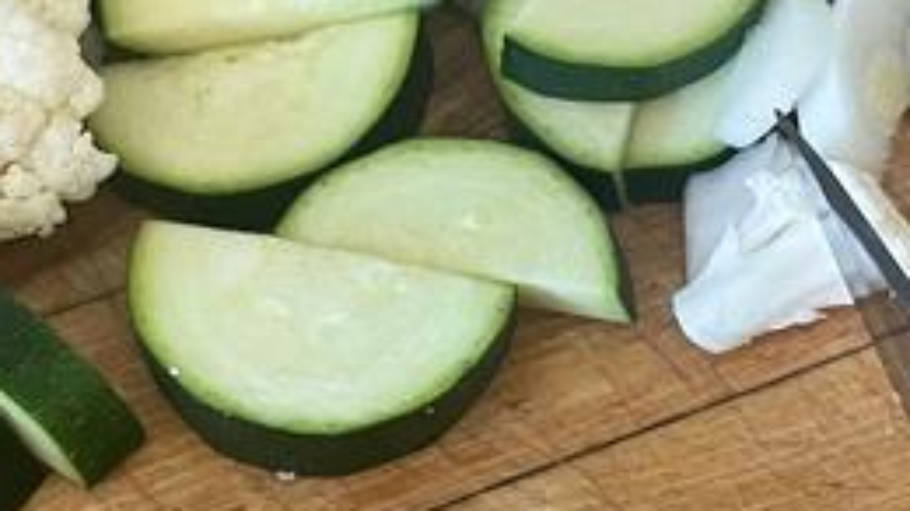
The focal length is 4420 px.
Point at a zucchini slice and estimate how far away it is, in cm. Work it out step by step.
Position in the image: (309, 344)
Edges: (131, 313), (491, 379)
Apparent size = sqrt((491 - 131)^2 + (379 - 313)^2) = 366 px
Actual size: about 4.9 cm
Distance from the camera = focal length * actual size / apparent size = 4420 * 4.9 / 366 = 59.2 cm
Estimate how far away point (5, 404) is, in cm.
58.4
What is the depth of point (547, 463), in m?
0.602
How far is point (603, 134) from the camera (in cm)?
61.2
